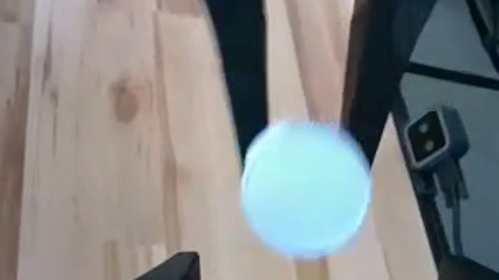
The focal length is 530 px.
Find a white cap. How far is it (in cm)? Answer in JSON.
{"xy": [305, 176], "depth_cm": 10.6}
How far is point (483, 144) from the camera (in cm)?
197.9
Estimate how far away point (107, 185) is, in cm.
35.0
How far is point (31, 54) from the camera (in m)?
0.371
